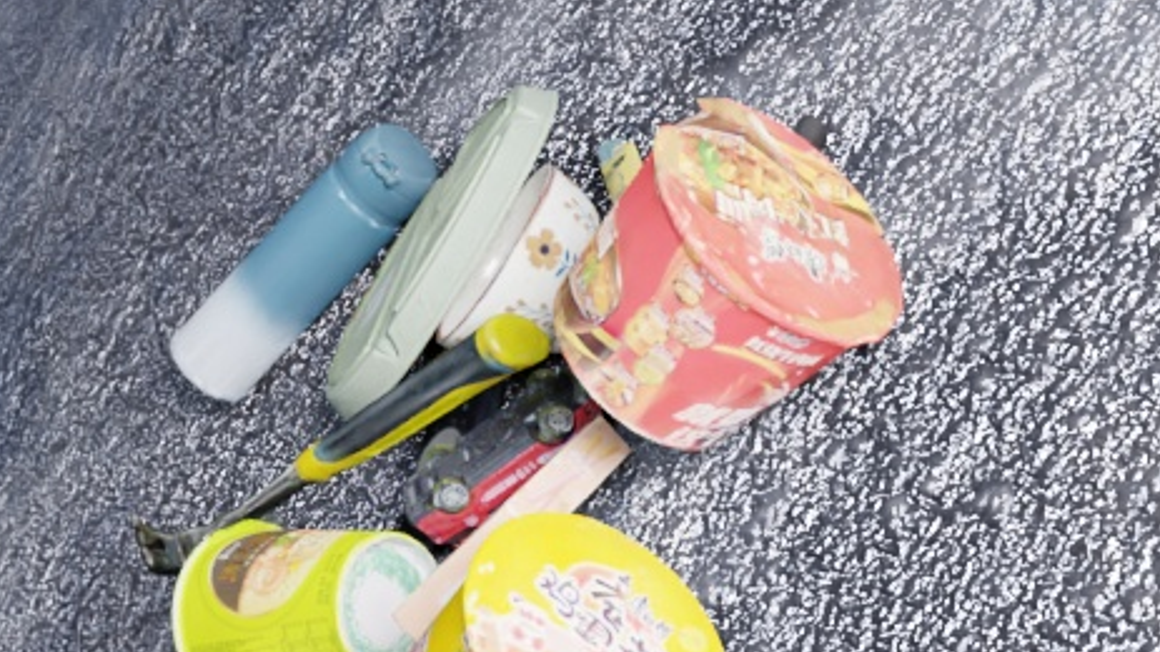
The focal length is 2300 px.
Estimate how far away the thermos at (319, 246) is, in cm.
152.9
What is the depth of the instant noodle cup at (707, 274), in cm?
105.3
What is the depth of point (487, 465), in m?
1.185
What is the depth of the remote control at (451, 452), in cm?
128.2
